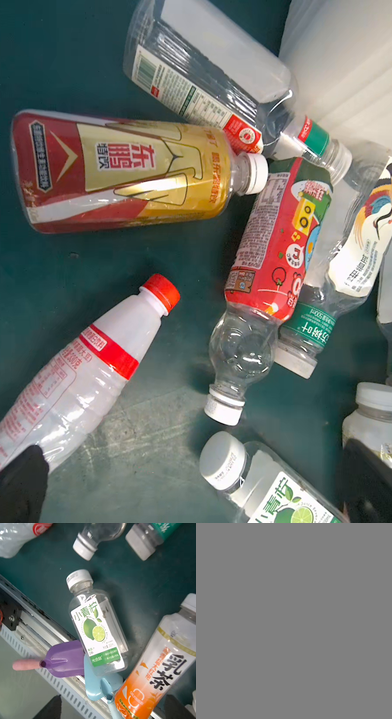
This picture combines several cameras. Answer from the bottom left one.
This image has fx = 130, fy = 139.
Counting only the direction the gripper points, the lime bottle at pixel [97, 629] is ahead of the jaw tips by 0.119 m.
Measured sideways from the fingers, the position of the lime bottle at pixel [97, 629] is 0.018 m to the left.
